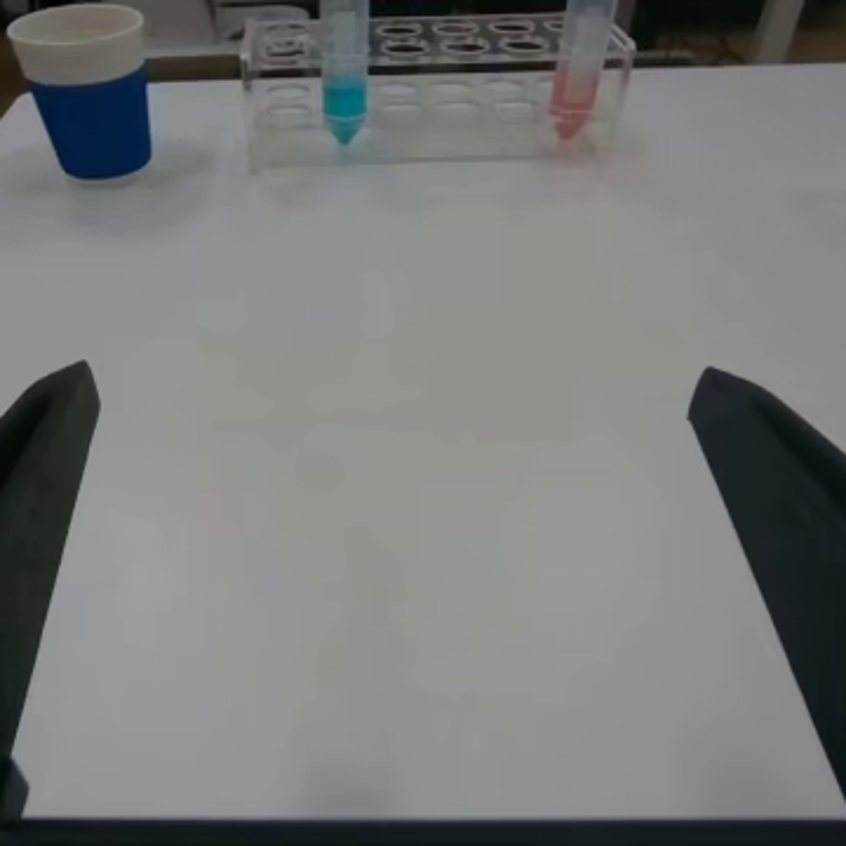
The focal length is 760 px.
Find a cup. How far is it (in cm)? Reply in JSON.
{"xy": [78, 43], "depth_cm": 41.4}
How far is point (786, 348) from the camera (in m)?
0.354
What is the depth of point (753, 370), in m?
0.343
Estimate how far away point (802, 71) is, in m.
0.607
